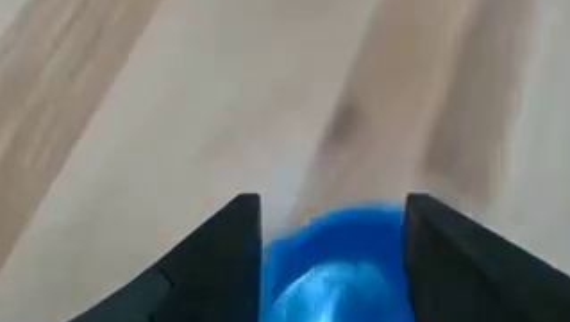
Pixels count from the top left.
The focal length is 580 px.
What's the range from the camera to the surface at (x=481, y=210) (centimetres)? 25.5
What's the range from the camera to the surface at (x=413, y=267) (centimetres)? 9.9
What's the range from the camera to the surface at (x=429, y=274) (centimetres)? 9.1
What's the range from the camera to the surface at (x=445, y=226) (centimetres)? 9.2
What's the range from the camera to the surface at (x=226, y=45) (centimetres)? 24.3
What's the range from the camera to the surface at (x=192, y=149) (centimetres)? 22.9
